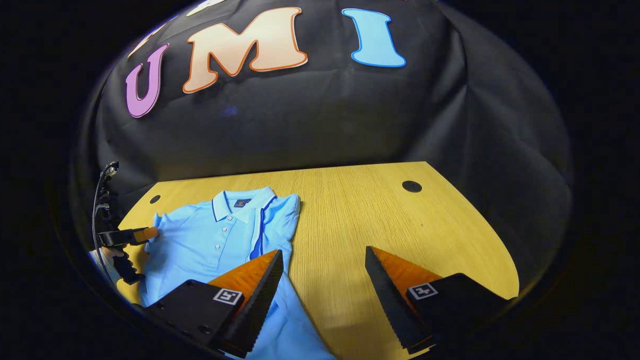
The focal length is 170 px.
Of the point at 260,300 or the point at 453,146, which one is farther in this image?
the point at 453,146

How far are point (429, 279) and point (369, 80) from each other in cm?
46.8

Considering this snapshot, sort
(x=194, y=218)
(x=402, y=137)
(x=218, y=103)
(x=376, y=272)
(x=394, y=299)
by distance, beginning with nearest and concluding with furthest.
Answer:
1. (x=394, y=299)
2. (x=376, y=272)
3. (x=194, y=218)
4. (x=218, y=103)
5. (x=402, y=137)

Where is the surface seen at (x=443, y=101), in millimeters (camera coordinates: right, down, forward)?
(443, -321, 419)

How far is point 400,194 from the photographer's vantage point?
37.7 cm

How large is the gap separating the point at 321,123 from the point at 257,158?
0.703 feet

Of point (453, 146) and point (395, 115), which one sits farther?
point (453, 146)

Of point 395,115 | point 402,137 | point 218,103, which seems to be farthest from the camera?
point 402,137

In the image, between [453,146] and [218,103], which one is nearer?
[218,103]

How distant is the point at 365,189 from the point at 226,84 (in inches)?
18.54

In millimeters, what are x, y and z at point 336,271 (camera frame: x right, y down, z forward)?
(26, 162, 225)

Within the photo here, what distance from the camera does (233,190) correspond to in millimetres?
429

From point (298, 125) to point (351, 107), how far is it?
14.9cm

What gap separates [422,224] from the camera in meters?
0.288

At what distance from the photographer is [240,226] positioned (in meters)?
0.309

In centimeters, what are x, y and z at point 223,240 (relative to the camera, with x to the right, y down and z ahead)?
(-19.2, 13.5, 27.6)

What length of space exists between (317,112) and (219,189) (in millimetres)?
370

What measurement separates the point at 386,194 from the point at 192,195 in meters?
0.555

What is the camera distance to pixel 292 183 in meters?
0.440

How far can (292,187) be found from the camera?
426 millimetres

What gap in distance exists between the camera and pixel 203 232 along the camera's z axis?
0.929ft

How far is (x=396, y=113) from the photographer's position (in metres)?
0.427

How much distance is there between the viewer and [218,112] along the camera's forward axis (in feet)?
1.169
